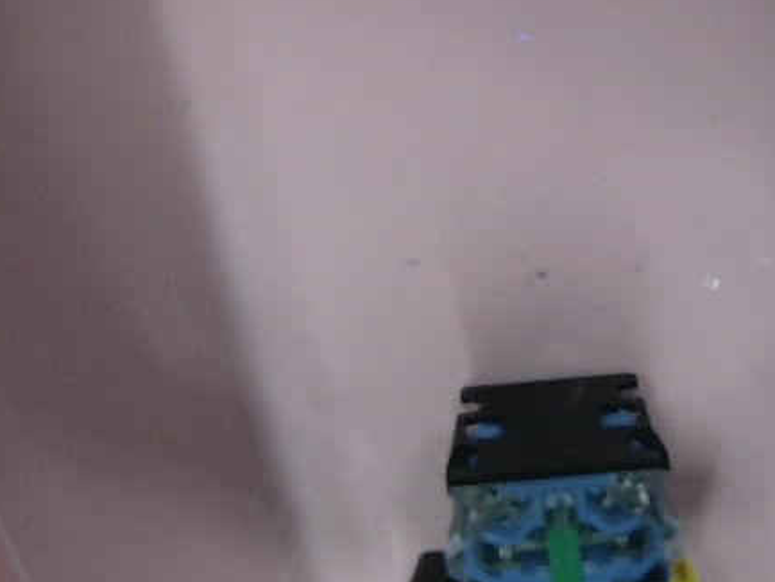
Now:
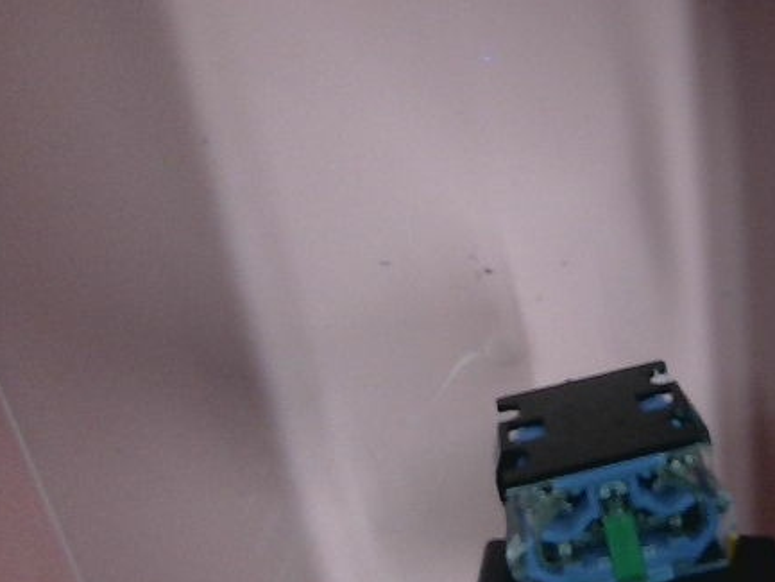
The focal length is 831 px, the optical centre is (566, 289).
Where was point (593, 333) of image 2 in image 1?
[669, 351]
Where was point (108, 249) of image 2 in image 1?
[66, 240]
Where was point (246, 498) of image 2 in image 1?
[243, 538]
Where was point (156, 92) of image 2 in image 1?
[120, 39]
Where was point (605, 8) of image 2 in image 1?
out of view
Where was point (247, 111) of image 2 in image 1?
[238, 66]
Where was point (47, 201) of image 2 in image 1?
out of view
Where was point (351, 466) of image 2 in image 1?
[369, 503]
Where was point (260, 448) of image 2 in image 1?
[259, 481]
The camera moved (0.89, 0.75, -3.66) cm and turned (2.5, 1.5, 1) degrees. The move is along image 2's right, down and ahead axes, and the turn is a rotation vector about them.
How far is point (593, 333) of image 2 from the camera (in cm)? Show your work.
Same point in image 1: (669, 351)
Lens distortion: small
Without the rotation = (669, 351) rotated by (-2.5, -1.5, -1) degrees = (649, 386)
Shift in x = 649 − 593 = 56 px
Pixels from centre = 649 − 566 = 83 px
Depth = (focal length × move right − pixels from centre × move ahead) ÷ shift = (831 × 0.89 − 83 × (-3.66)) ÷ 56 = (739.59 − (-303.78)) ÷ 56 = 1043.37 ÷ 56 = 18.6 cm
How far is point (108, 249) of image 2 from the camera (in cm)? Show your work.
Same point in image 1: (66, 240)
Lens distortion: small
Without the rotation = (66, 240) rotated by (-2.5, -1.5, -1) degrees = (36, 285)
Shift in x = 36 − 108 = -72 px
Pixels from centre = 36 − 566 = -530 px
Depth = (focal length × move right − pixels from centre × move ahead) ÷ shift = (831 × 0.89 − (-530) × (-3.66)) ÷ (-72) = (739.59 − 1939.8) ÷ (-72) = -1200.21 ÷ (-72) = 16.7 cm
